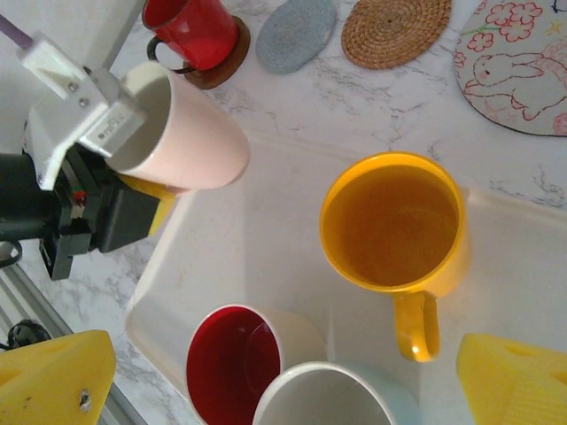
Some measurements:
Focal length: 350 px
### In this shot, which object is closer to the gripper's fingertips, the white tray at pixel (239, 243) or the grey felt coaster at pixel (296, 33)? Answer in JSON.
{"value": "white tray"}

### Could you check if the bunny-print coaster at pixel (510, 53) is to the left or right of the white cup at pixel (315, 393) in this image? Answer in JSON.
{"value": "right"}

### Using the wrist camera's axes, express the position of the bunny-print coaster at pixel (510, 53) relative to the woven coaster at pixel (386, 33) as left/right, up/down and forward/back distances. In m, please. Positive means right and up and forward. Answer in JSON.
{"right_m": 0.084, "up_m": -0.050, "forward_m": -0.063}

